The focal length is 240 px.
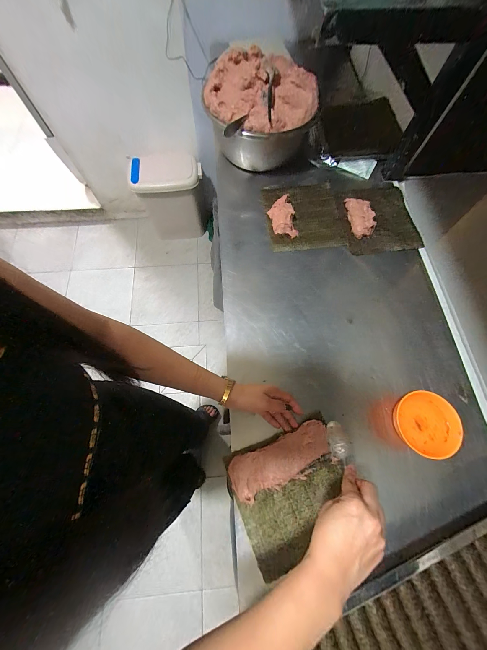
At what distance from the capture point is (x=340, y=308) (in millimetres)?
517

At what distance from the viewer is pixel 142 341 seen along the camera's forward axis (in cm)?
36.2

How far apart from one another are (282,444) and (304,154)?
65.8 cm

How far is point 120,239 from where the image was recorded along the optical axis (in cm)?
156.9

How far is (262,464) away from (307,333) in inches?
10.27

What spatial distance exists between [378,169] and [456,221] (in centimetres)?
25.7

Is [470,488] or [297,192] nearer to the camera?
[470,488]

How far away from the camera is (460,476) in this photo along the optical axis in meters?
0.427

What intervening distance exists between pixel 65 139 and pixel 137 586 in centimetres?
201.1

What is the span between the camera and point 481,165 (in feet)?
1.937

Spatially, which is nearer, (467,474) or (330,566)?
(330,566)

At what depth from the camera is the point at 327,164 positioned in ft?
2.071

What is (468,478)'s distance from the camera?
424 mm

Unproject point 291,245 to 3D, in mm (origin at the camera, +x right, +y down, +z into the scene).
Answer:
(118, -193, 574)

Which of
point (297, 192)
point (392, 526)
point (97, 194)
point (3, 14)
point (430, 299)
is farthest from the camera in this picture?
point (97, 194)

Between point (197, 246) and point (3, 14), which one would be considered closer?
point (3, 14)

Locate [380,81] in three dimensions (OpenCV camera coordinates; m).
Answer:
(0.321, -0.571, 0.551)

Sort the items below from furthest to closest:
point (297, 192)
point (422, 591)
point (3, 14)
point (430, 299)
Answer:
1. point (3, 14)
2. point (297, 192)
3. point (430, 299)
4. point (422, 591)

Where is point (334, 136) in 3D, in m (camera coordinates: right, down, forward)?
(0.222, -0.459, 0.573)

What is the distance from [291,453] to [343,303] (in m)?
0.323

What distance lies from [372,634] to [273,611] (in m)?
0.239

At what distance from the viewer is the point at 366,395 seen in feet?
1.470

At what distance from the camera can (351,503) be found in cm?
27.5
